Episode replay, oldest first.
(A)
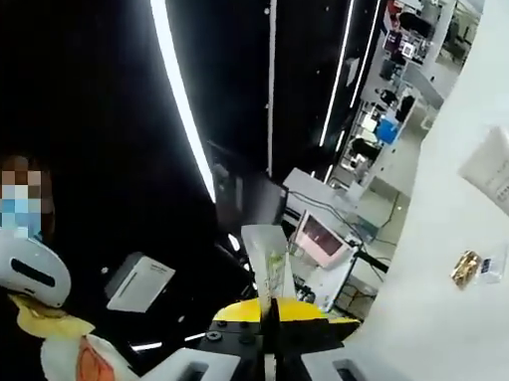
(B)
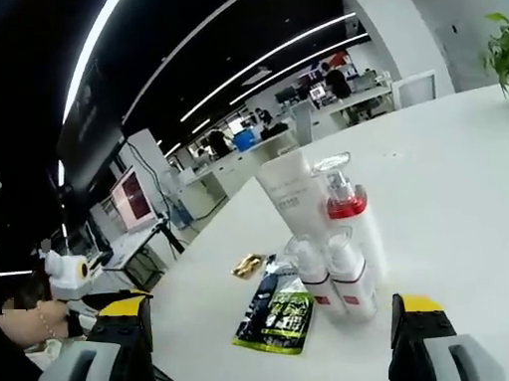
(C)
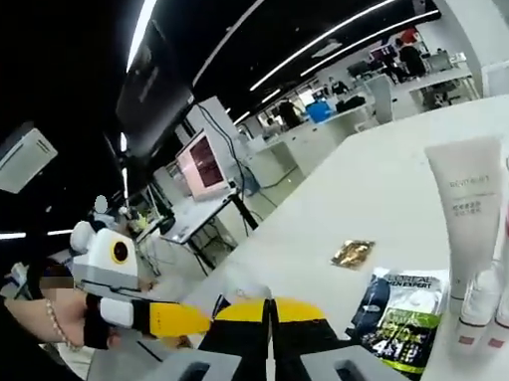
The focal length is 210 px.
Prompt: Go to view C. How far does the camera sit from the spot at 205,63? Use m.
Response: 3.17 metres.

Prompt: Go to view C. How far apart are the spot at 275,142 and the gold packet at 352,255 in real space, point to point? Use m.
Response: 3.20 metres.

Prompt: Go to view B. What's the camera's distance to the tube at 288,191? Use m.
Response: 0.21 metres.

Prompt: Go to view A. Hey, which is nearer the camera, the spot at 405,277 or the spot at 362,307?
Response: The spot at 405,277.

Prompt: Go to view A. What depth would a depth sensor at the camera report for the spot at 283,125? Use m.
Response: 3.90 metres.

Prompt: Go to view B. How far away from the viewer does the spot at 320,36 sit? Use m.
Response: 4.22 metres.

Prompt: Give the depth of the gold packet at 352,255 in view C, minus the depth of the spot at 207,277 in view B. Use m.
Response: -0.14 metres.

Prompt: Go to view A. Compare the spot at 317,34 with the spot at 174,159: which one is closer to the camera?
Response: The spot at 174,159.

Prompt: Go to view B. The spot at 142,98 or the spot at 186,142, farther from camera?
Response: The spot at 186,142.

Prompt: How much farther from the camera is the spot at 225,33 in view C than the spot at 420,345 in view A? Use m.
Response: 2.38 metres.

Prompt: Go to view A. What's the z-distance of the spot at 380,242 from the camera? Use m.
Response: 3.00 metres.

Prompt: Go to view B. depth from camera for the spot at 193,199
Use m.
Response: 3.85 metres.

